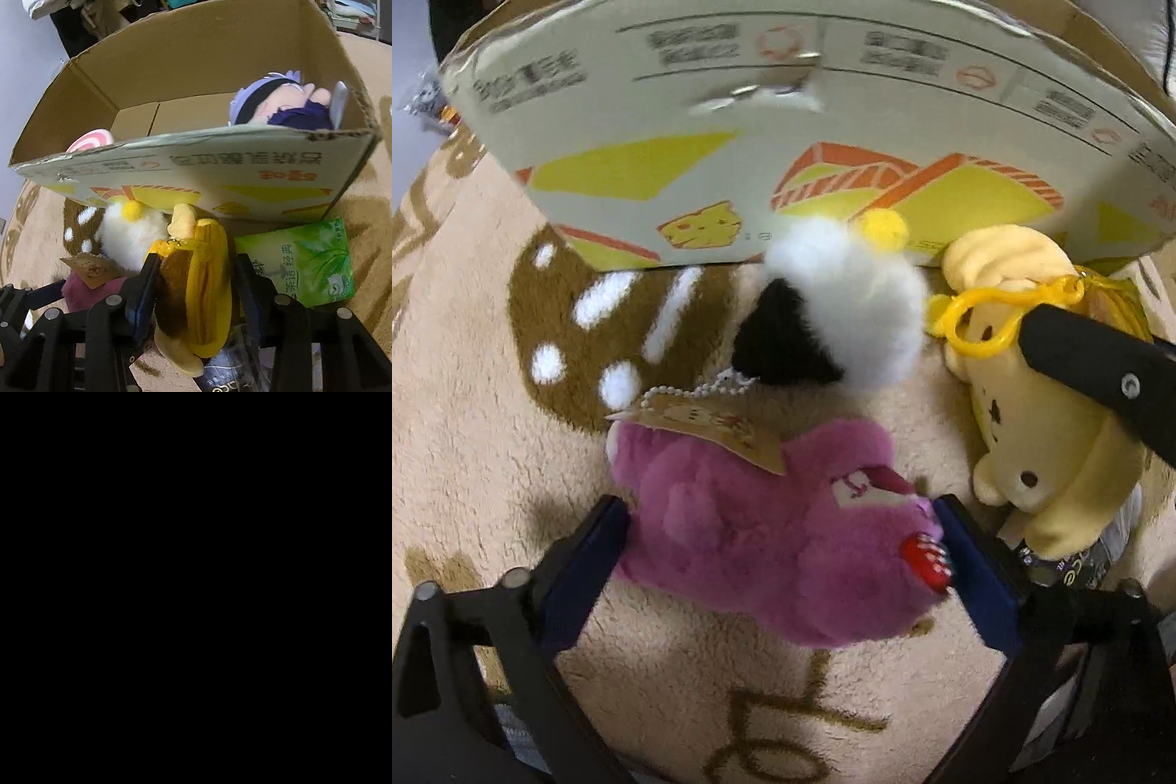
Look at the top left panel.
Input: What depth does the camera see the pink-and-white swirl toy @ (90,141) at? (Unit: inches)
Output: 7.0 in
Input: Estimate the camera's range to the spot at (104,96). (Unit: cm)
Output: 24.1 cm
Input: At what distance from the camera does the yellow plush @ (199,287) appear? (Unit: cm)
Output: 9.7 cm
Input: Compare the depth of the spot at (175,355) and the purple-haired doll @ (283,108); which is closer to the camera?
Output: the spot at (175,355)
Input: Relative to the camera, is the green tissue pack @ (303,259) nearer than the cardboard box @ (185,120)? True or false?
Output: true
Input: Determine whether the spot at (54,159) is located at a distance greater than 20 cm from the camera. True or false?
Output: false
